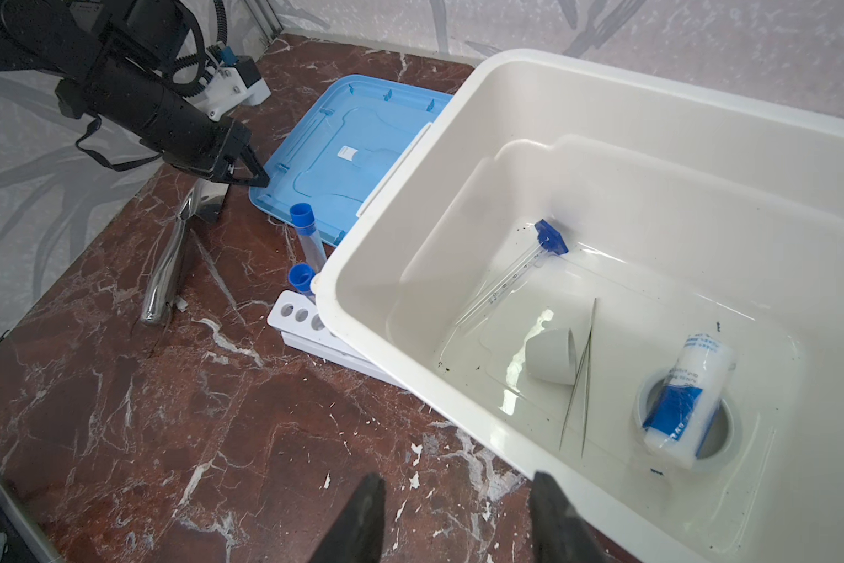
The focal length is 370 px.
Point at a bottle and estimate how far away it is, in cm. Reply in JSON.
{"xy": [302, 219], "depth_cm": 26.7}
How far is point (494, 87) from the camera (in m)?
0.283
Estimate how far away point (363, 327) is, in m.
0.204
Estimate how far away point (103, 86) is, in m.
0.337
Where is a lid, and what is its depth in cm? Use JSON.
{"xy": [357, 129], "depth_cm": 53.3}
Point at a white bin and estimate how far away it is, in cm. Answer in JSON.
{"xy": [795, 226], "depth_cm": 24.9}
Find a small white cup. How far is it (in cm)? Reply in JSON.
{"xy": [549, 348], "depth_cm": 31.5}
